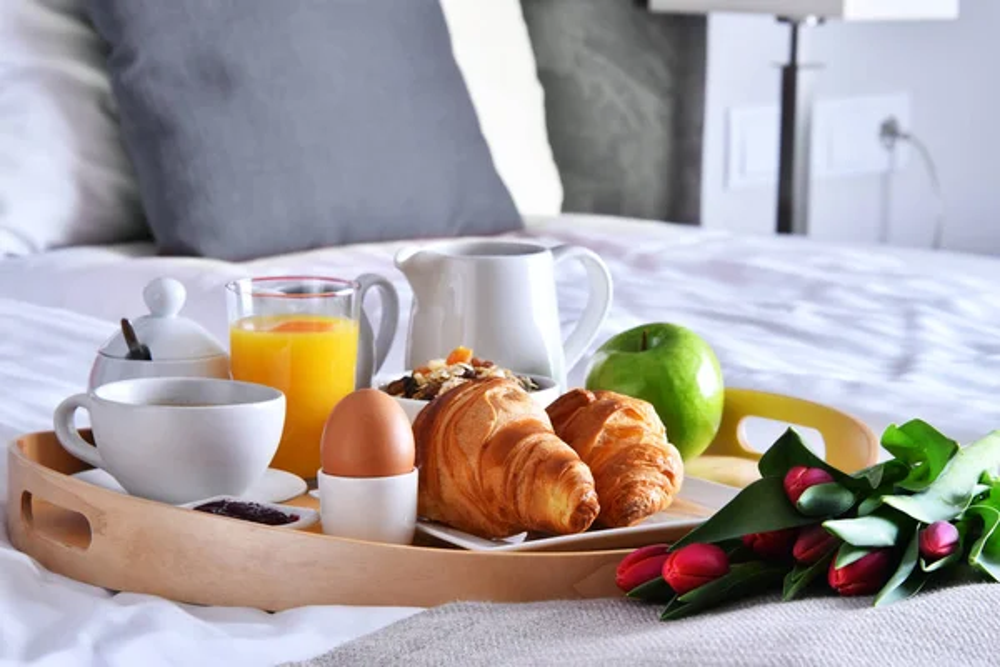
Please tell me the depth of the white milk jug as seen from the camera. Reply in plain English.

Roughly 122.8 cm.

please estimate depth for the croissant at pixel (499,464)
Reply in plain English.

Close to 105.0 cm.

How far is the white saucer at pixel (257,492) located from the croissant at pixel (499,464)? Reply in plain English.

About 14.6 cm, straight-line.

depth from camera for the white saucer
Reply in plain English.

That's 112.0 cm.

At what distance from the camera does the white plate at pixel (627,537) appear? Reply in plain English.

Roughly 103.9 cm from the viewpoint.

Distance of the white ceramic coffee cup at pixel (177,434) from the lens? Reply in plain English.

Approximately 105.2 cm.

